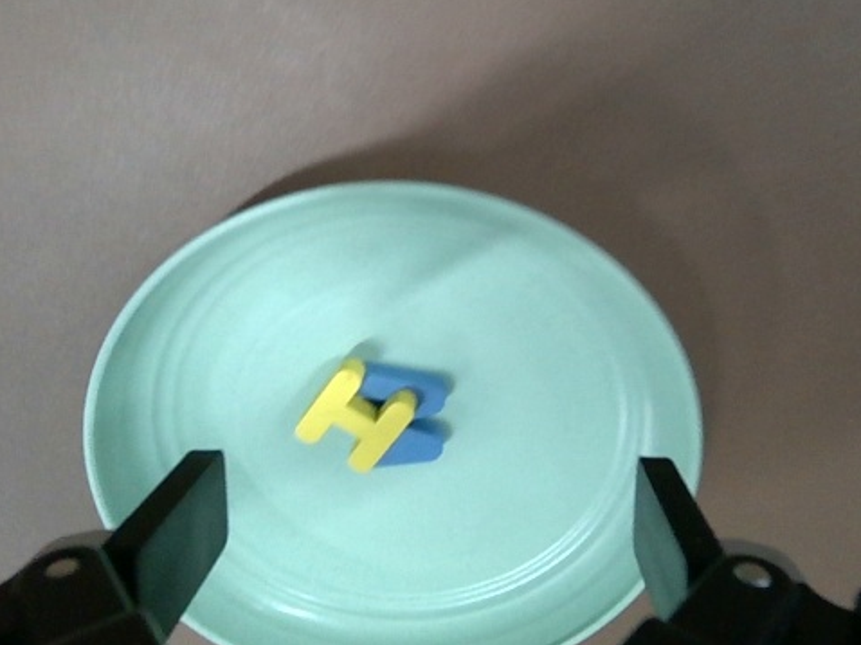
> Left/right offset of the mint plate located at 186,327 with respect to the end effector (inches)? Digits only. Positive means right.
-3.3
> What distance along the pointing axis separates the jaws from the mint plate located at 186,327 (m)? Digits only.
0.062
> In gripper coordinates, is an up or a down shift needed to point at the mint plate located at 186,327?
up
